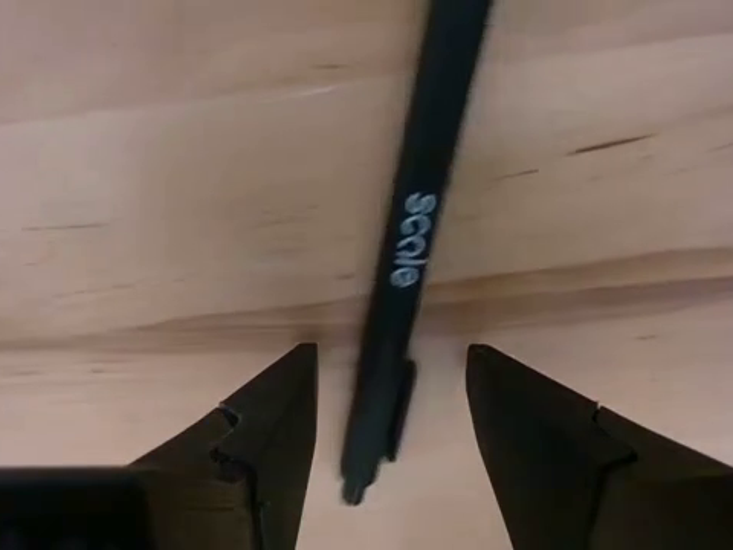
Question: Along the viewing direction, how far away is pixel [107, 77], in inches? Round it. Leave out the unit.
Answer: 3

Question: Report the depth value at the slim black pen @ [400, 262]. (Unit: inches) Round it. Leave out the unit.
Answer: 4

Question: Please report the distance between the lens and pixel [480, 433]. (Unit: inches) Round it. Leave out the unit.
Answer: 4

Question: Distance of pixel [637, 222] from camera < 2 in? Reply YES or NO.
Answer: NO

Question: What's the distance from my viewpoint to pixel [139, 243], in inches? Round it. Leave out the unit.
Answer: 4

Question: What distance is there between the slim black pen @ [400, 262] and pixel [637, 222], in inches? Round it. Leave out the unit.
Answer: 2

